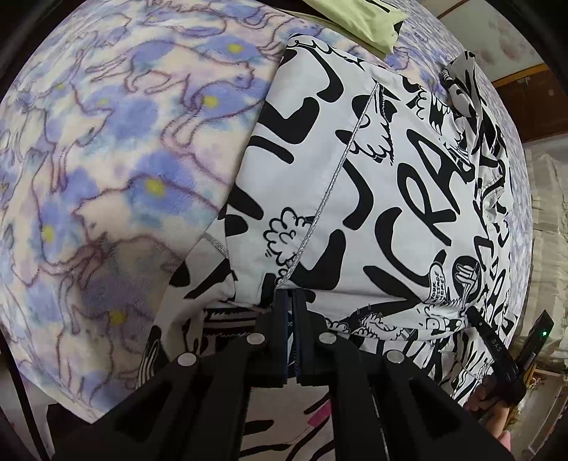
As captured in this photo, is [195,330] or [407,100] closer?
[195,330]

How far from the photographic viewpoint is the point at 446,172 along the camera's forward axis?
0.644ft

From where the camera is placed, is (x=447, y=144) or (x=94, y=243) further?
(x=447, y=144)

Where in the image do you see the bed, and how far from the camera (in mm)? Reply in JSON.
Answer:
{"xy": [107, 160], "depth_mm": 118}

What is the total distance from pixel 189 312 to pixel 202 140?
0.12 metres

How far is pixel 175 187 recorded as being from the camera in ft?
0.45

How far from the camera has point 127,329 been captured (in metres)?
0.12

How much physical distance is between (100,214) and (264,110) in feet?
0.48

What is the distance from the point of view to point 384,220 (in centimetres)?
16.5

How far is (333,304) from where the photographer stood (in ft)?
0.52

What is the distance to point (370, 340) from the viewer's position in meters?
0.17

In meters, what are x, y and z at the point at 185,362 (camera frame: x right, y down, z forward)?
(-0.033, 0.041, 0.060)

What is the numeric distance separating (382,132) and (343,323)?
172 mm

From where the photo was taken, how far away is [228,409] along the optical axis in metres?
0.04

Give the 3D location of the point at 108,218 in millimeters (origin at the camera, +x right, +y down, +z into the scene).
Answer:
(-124, -15, 119)

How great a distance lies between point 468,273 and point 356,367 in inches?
10.36

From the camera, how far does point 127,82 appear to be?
11.7 centimetres

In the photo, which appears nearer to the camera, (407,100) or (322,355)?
(322,355)
